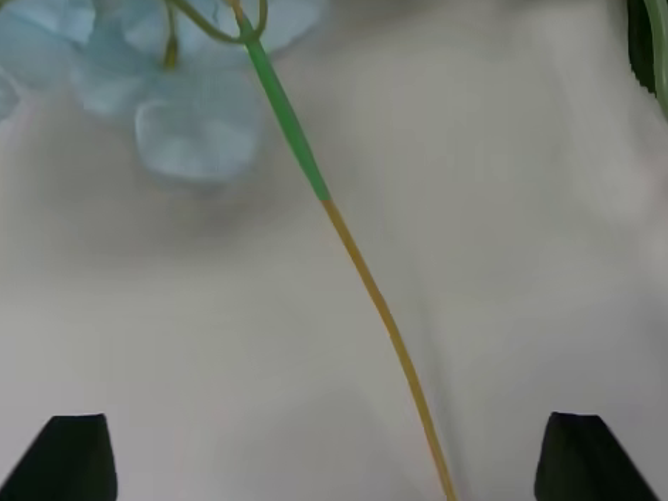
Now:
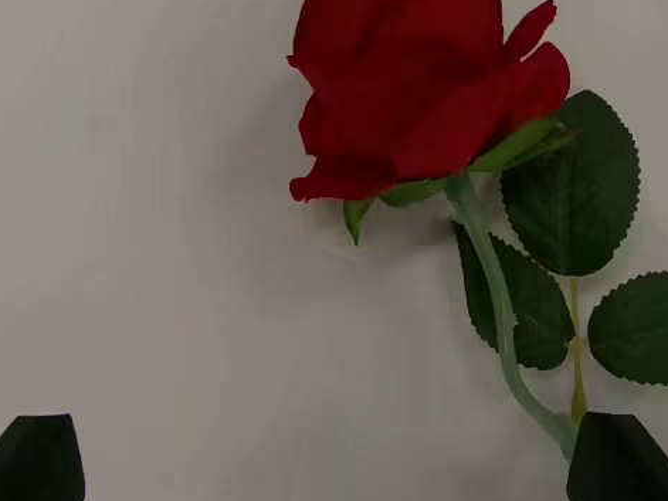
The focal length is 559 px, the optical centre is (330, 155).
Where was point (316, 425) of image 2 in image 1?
[491, 186]
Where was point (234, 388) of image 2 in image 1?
[407, 144]
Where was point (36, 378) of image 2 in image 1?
[202, 123]
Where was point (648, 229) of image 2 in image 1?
out of view
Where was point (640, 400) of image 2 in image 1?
out of view
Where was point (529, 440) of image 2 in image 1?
out of view
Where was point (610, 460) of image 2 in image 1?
on the gripper
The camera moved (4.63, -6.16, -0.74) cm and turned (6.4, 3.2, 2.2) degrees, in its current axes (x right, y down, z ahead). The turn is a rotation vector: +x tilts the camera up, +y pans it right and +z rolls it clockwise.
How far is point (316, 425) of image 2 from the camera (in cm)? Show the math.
Match in image 1: (491, 186)
Lens distortion: small
Without the rotation = (491, 186) rotated by (-6.4, -3.2, -2.2) degrees = (462, 243)
Disparity in y = 243 − 425 = -182 px
Pixels from centre = 243 − 155 = 88 px
Depth = (focal length × move down − pixels from centre × move ahead) ÷ disparity = (559 × (-6.16) − 88 × (-0.74)) ÷ (-182) = (-3443.44 − (-65.12)) ÷ (-182) = -3378.32 ÷ (-182) = 18.6 cm
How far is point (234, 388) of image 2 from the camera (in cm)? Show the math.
Match in image 1: (407, 144)
Lens distortion: small
Without the rotation = (407, 144) rotated by (-6.4, -3.2, -2.2) degrees = (376, 204)
Disparity in y = 204 − 388 = -184 px
Pixels from centre = 204 − 155 = 49 px
Depth = (focal length × move down − pixels from centre × move ahead) ÷ disparity = (559 × (-6.16) − 49 × (-0.74)) ÷ (-184) = (-3443.44 − (-36.26)) ÷ (-184) = -3407.18 ÷ (-184) = 18.5 cm
